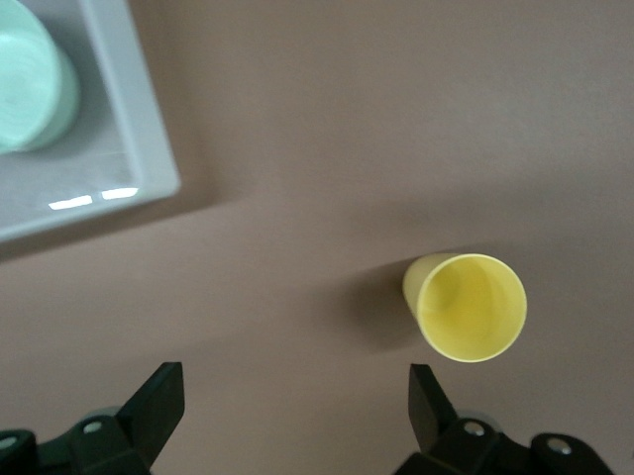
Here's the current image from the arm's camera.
For the fingers to point right at the mint-green bowl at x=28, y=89, the wrist-cam view says move up.
To line up with the yellow cup, the gripper must shift right.
Ignoring sideways offset, the yellow cup is ahead of the fingertips along the approach axis by 15.0 cm.
